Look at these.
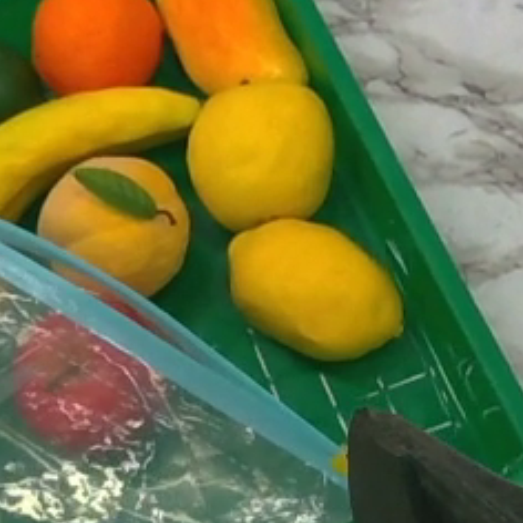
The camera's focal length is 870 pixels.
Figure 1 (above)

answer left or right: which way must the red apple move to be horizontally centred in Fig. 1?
Right

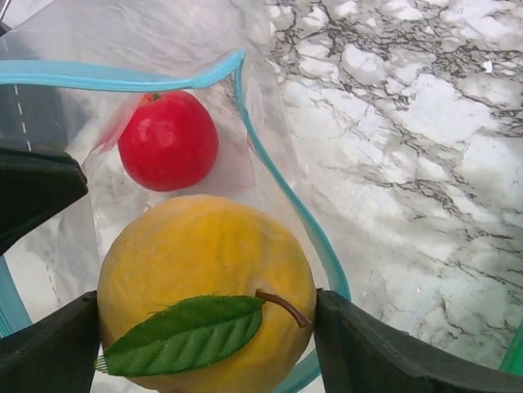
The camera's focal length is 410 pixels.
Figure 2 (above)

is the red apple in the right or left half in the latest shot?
Left

